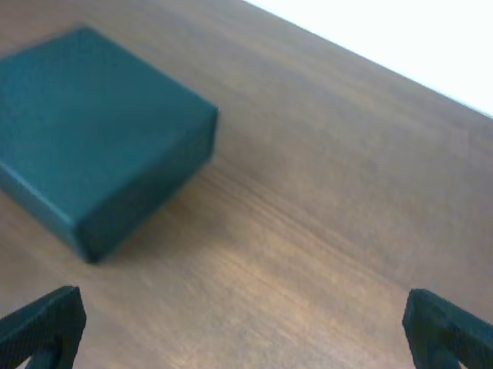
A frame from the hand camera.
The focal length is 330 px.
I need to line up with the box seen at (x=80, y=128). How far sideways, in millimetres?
left 149 mm
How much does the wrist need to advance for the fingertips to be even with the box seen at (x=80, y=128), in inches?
8.7 in
